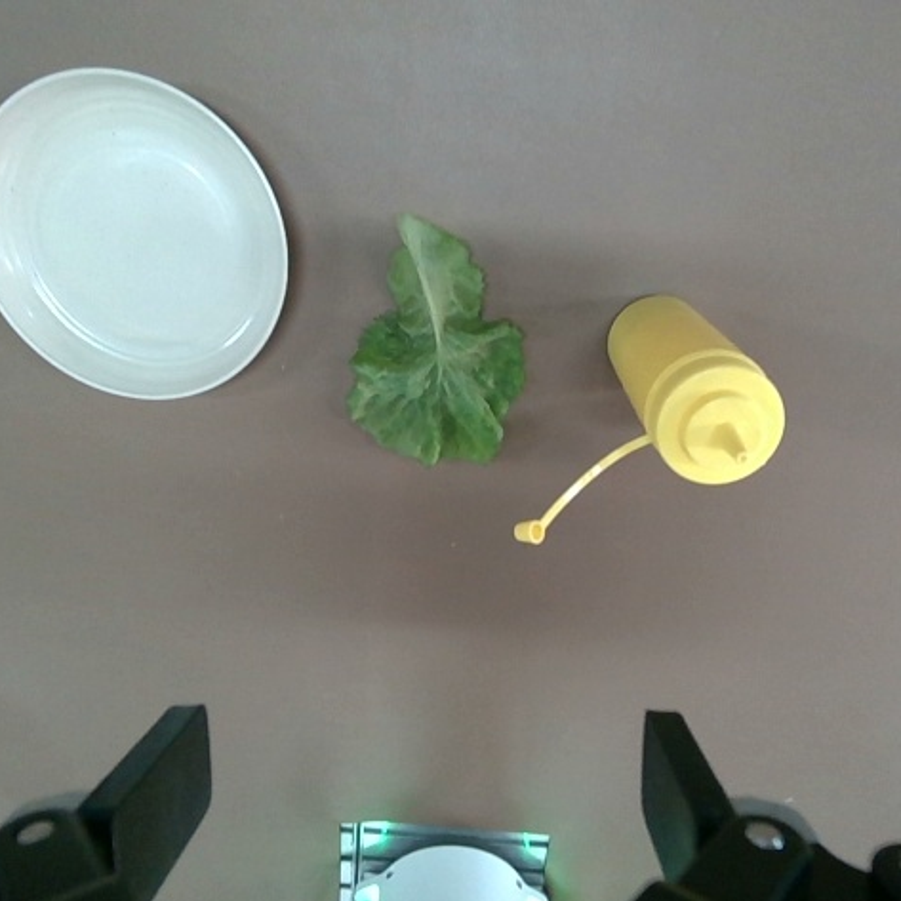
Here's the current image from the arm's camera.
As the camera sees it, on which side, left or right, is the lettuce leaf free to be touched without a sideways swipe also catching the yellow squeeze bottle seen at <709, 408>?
Left
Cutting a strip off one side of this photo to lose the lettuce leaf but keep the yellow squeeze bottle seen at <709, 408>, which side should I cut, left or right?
Left
